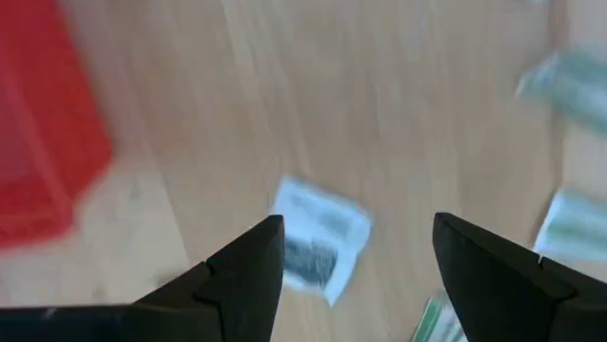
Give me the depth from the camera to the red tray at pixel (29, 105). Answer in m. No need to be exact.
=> That's 0.11 m.
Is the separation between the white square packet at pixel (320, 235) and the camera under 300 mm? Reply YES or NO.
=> YES
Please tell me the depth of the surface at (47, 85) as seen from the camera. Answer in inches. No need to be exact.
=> 5 in from the camera.
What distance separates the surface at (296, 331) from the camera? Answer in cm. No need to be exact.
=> The camera is 19 cm from the surface at (296, 331).
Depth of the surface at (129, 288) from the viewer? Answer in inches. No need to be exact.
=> Somewhere near 7 in.
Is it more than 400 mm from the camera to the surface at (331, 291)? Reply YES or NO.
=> NO
